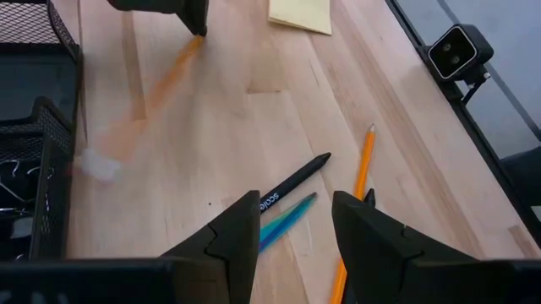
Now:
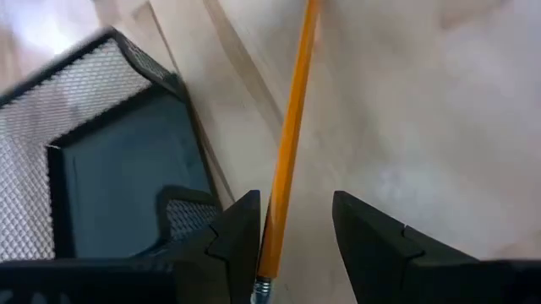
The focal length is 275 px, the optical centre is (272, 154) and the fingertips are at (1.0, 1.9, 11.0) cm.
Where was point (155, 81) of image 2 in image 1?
[63, 41]
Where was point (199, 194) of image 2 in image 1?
[63, 118]
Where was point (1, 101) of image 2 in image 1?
out of view
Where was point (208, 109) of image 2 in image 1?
[93, 77]
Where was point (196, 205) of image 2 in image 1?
[58, 122]
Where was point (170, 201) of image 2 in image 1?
[42, 107]
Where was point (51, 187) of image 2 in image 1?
out of view
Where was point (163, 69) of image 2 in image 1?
[71, 39]
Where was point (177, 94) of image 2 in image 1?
[75, 58]
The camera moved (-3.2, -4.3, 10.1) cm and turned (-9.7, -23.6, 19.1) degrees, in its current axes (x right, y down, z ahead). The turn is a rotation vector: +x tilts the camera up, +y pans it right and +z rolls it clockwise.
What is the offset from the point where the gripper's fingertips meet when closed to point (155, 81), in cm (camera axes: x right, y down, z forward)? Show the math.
Match in image 1: (63, 41)
Lens distortion: small
With the camera's turn undone = (63, 41) rotated by (9.7, 23.6, -19.1) degrees = (171, 62)
Parallax in y = 62 - 81 = -19 px
Pixels from centre = 62 - 154 = -92 px
Depth = (focal length × move down - pixels from centre × move ahead) / parallax = (275 × (-4.3) - (-92) × 10.1) / (-19) = (-1182.5 - (-929.2)) / (-19) = -253.3 / (-19) = 13.3 cm
Right of the camera = (x - centre x) × depth / focal length = (155 - 272) × 13.3 / 275 = -5.7 cm
Down from the camera = (y - centre y) × depth / focal length = (81 - 154) × 13.3 / 275 = -3.5 cm
From the fingertips = (right, down, depth) - fingertips = (-5.7, -3.5, 13.3) - (1.0, 1.9, 11.0) = (-6.7, -5.4, 2.3) cm
Would the fingertips close on that exact spot? no
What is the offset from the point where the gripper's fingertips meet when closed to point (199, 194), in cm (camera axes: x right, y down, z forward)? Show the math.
Match in image 1: (63, 118)
Lens distortion: small
With the camera's turn undone = (63, 118) rotated by (9.7, 23.6, -19.1) degrees = (195, 123)
Parallax in y = 123 - 194 = -71 px
Pixels from centre = 123 - 154 = -31 px
Depth = (focal length × move down - pixels from centre × move ahead) / parallax = (275 × (-4.3) - (-31) × 10.1) / (-71) = (-1182.5 - (-313.1)) / (-71) = -869.4 / (-71) = 12.2 cm
Right of the camera = (x - centre x) × depth / focal length = (199 - 272) × 12.2 / 275 = -3.2 cm
Down from the camera = (y - centre y) × depth / focal length = (194 - 154) × 12.2 / 275 = 1.8 cm
From the fingertips = (right, down, depth) - fingertips = (-3.2, 1.8, 12.2) - (1.0, 1.9, 11.0) = (-4.2, -0.1, 1.2) cm
Would the fingertips close on that exact spot? maybe
